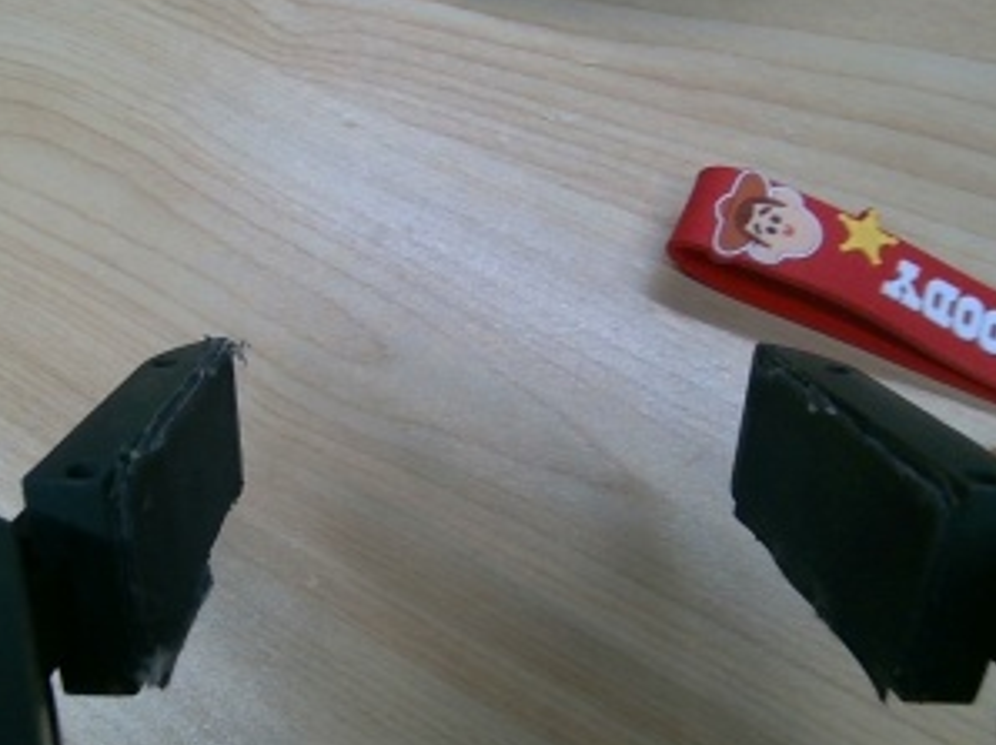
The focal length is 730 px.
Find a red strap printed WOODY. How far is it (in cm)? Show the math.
Position in the image: (800, 255)
Opposite edges: (894, 360), (935, 261)
Apparent size = sqrt((935 - 894)^2 + (360 - 261)^2) = 107 px
Actual size: about 1.8 cm
Distance from the camera = focal length * actual size / apparent size = 730 * 1.8 / 107 = 12.3 cm
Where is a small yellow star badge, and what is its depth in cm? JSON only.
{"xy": [867, 238], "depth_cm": 12.1}
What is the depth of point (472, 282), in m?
0.137
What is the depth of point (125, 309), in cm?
14.0
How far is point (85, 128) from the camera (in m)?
0.156
